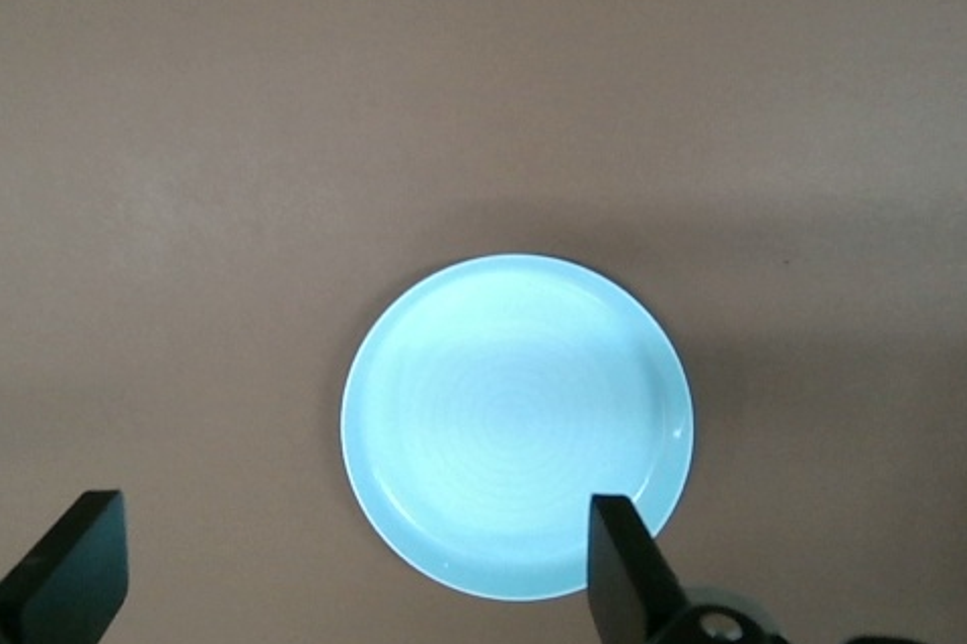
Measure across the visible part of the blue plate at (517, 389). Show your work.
Real span ≈ 18.6 cm
Opposite edges: (375, 529), (654, 320)
Apparent span = √((654 − 375)² + (529 − 320)²) = 349 px
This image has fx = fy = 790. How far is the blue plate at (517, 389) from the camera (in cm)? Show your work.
Distance = focal length × real span ÷ apparent span = 790 × 18.6 ÷ 349 = 42.1 cm
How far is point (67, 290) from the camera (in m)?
0.447
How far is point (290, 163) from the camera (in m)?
0.438
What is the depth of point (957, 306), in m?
0.419
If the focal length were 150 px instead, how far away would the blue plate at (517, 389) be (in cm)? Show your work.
Distance = focal length × real span ÷ apparent span = 150 × 18.6 ÷ 349 = 8.0 cm
